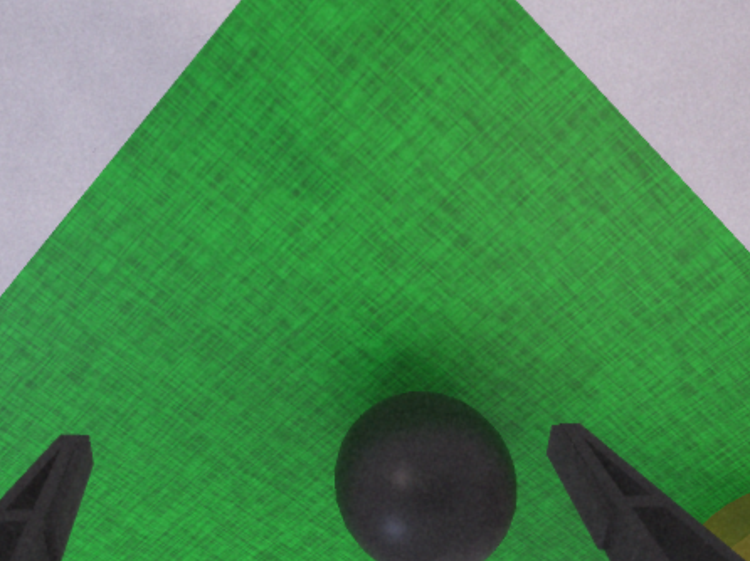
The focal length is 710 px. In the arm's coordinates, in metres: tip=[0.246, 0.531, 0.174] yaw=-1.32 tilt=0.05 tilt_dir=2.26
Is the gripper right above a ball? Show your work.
Ball: at (426, 482)
Spot straight below the gripper: (313, 254)
Offset right in the picture ≈ 0.036 m
Offset up in the picture ≈ -0.057 m
Picture right, in the arm's axes = (cos(yaw), sin(yaw)) = (cos(-1.32), sin(-1.32)) = (0.248, -0.969)
Picture up, in the arm's axes = (-sin(yaw), cos(yaw)) = (0.969, 0.248)
Move = offset right * picture right + offset up * picture up = 0.036 * (0.248, -0.969) + (-0.057) * (0.969, 0.248) = (-0.046, -0.049) m
New position = tip + move = (0.246, 0.531) + (-0.046, -0.049) = (0.200, 0.482) m
Length of the move = sqrt((-0.046)^2 + (-0.049)^2) = 0.067 m
Lined up (within 0.02 m)? 0.067 >= 0.02, so no
